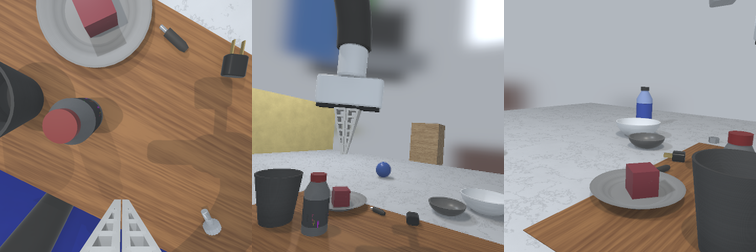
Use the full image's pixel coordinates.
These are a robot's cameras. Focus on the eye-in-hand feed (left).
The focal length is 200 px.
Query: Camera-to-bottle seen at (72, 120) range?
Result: 16.9 cm
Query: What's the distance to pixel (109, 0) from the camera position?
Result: 21.3 cm
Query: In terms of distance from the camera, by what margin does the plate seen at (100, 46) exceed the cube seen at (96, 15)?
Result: 4.0 cm
